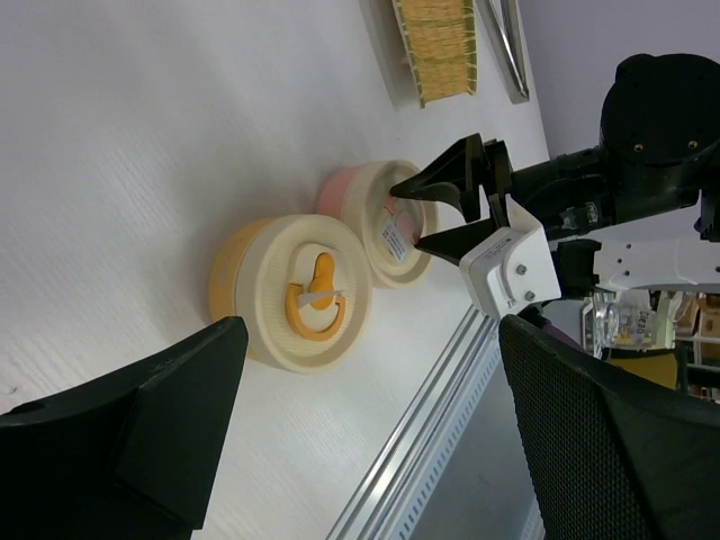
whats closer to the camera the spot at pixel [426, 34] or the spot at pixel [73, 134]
spot at pixel [73, 134]
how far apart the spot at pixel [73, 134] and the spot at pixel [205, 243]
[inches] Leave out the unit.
4.1
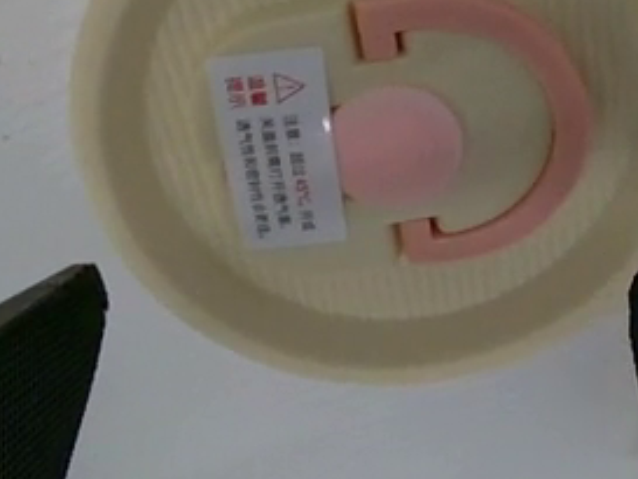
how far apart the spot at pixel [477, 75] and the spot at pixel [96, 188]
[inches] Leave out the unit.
2.8
